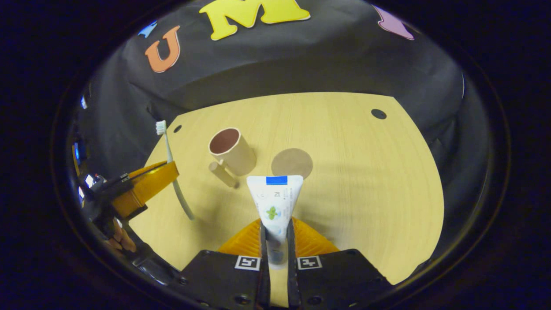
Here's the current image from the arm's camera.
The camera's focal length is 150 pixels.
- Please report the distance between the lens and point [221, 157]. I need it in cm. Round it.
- 26 centimeters from the camera.
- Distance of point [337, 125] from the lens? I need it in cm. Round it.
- Close to 37 centimeters.
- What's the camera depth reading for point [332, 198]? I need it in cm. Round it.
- It's roughly 25 centimeters from the lens.
